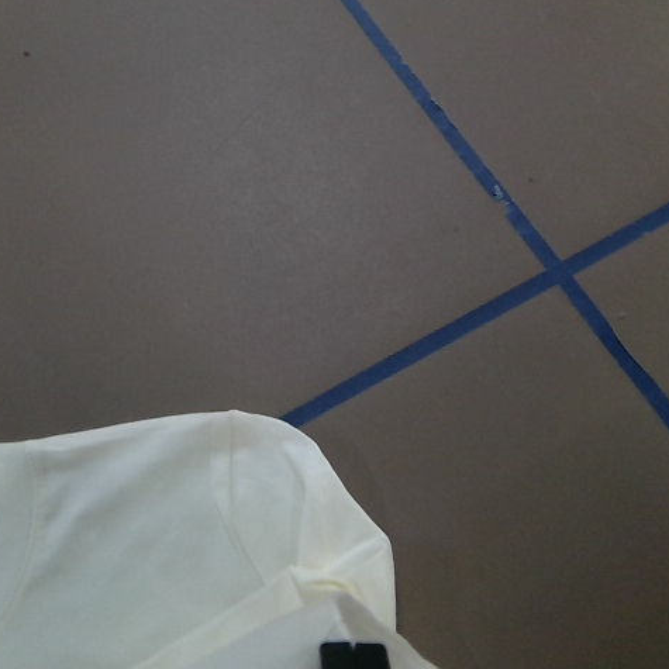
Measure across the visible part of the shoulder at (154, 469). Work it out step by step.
Actual size ~ 15.1 cm
Opposite edges: (40, 479), (322, 455)
Size in the image = sqrt((322 - 40)**2 + (479 - 455)**2) = 283 px
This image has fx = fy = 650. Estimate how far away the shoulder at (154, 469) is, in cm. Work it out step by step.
Distance = focal length * actual size / size in the image = 650 * 15.1 / 283 = 34.7 cm
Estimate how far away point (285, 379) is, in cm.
35.6
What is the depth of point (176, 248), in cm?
39.1
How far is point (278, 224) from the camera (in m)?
0.390
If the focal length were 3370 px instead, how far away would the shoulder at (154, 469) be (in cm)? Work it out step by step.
Distance = focal length * actual size / size in the image = 3370 * 15.1 / 283 = 179.8 cm
